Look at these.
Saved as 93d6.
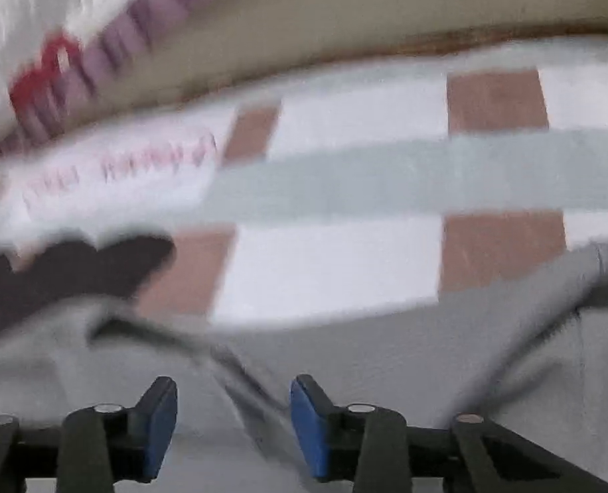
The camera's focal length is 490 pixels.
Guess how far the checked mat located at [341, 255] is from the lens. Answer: 28.7 cm.
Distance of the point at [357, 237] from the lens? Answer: 29.0 cm.
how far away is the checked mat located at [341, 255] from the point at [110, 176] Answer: 27.7 cm.
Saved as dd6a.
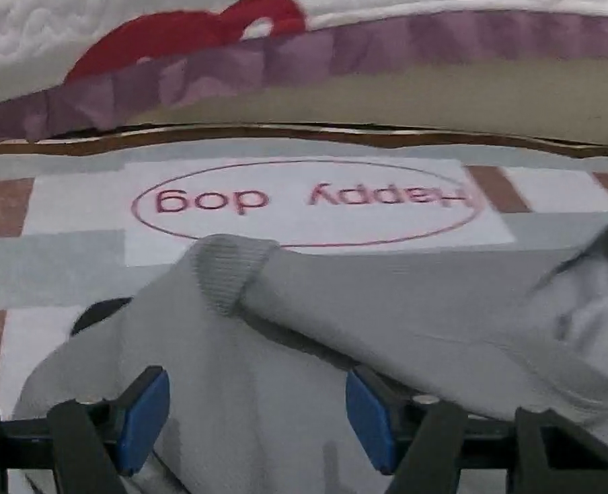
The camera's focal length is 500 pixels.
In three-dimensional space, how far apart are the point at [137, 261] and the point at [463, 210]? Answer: 25.9 cm.
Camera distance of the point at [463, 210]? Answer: 40.4 cm.
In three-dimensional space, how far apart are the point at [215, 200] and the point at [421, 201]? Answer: 16.4 cm.
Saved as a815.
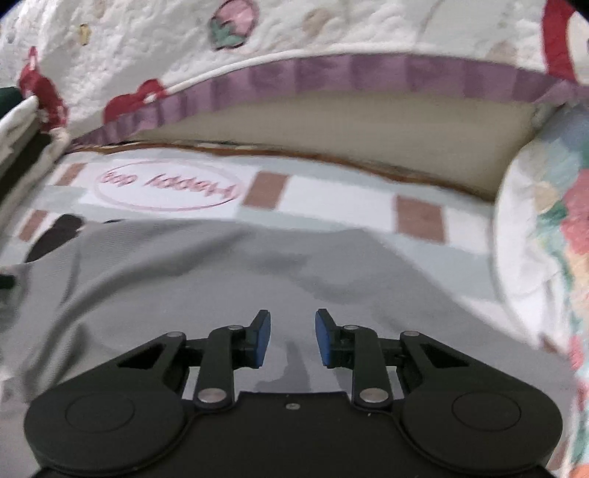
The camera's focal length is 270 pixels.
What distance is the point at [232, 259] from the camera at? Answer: 26.4 cm.
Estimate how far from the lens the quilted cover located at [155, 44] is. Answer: 25.9 cm.
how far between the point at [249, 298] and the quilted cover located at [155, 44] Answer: 36.5 cm.
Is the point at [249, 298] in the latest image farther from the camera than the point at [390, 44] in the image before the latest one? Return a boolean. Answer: False
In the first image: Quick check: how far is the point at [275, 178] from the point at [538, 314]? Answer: 22.4 cm.
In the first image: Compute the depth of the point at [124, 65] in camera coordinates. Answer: 45.5 cm.
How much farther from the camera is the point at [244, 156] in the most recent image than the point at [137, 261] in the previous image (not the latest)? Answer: 7.1 cm.
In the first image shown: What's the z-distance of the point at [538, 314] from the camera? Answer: 16.9 cm.
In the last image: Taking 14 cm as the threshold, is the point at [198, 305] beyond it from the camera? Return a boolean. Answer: True
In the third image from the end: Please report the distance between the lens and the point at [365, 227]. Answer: 29.2 cm.
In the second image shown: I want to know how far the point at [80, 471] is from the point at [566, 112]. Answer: 57.6 cm.
